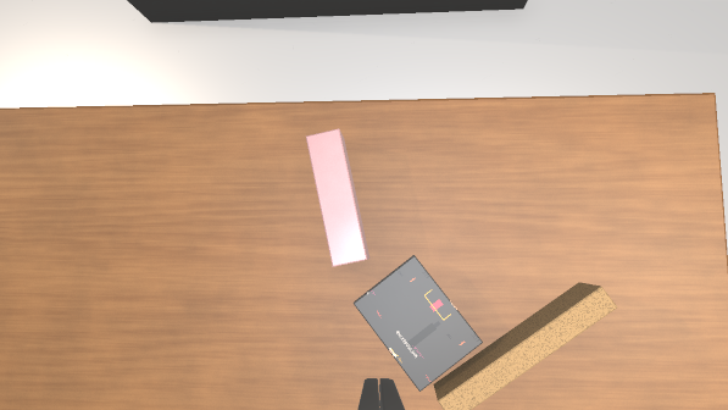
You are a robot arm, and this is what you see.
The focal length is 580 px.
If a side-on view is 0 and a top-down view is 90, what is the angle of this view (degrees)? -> 84°
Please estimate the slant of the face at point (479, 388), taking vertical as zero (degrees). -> 90°
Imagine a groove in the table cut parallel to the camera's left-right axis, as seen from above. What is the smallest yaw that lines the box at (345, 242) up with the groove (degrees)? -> 78°
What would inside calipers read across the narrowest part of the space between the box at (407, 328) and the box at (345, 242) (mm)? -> 17 mm
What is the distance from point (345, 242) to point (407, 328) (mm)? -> 72 mm
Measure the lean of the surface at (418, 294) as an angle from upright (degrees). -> 90°
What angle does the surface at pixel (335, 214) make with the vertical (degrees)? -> 90°
